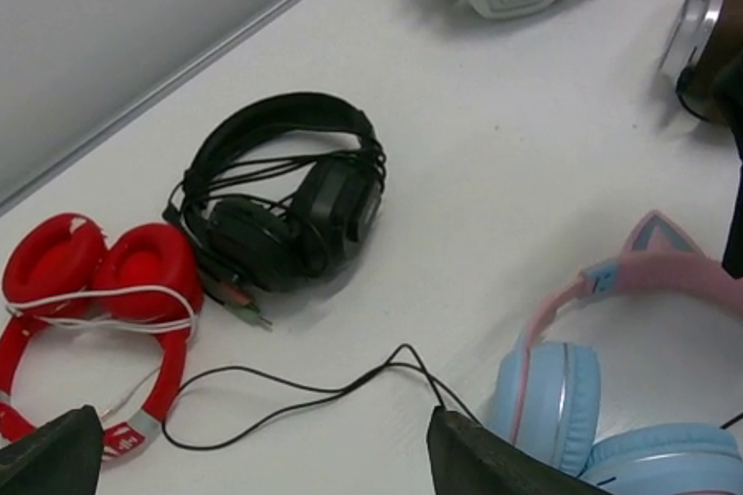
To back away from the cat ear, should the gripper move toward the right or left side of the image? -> left
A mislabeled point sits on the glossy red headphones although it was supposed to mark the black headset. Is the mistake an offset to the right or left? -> left
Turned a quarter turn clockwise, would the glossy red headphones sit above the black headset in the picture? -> yes
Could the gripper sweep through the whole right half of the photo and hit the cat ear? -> yes
